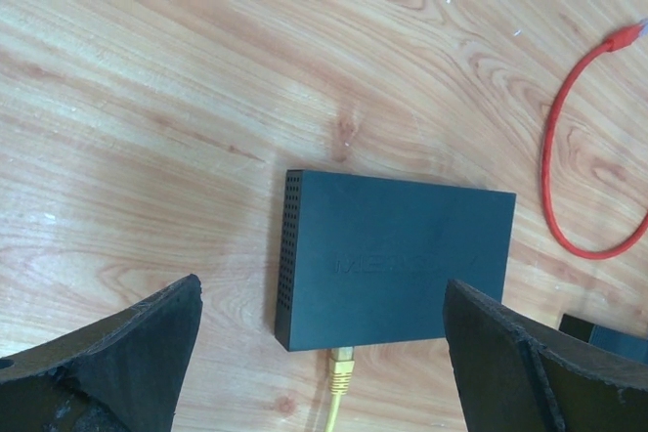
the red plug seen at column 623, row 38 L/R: right
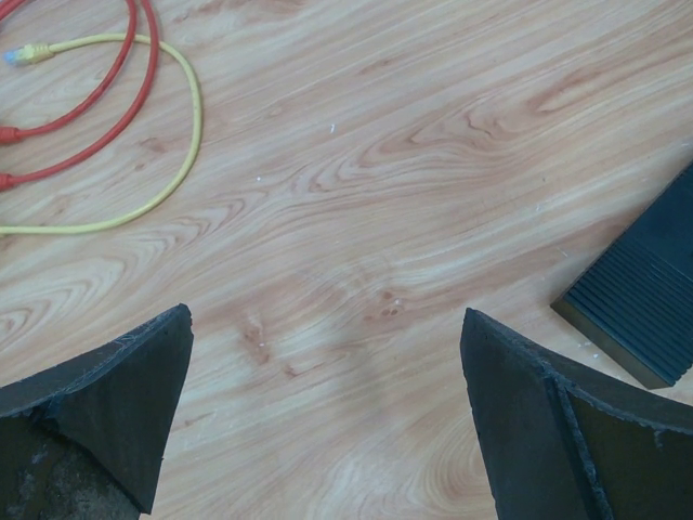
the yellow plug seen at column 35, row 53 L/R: left
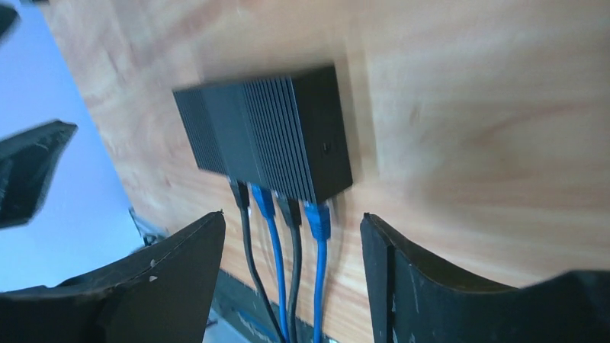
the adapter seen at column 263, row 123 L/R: left
